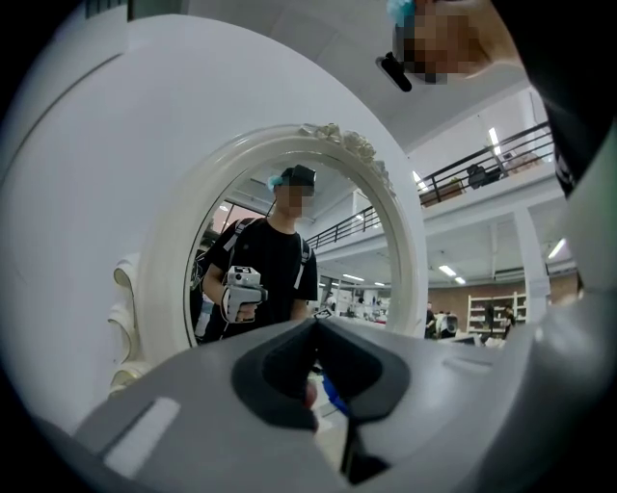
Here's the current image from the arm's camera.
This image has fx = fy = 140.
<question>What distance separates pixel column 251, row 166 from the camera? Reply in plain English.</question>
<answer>Pixel column 251, row 166 sits 21.5 centimetres from the camera.</answer>
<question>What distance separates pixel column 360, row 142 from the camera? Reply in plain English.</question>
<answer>Pixel column 360, row 142 sits 30.8 centimetres from the camera.</answer>
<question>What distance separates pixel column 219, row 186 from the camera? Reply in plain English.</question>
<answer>Pixel column 219, row 186 sits 17.2 centimetres from the camera.</answer>
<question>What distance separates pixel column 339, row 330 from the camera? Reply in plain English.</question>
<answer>Pixel column 339, row 330 sits 8.7 centimetres from the camera.</answer>
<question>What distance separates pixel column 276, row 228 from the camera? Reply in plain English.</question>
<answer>Pixel column 276, row 228 sits 71.6 centimetres from the camera.</answer>
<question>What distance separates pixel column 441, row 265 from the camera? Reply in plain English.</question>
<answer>Pixel column 441, row 265 sits 360.0 centimetres from the camera.</answer>
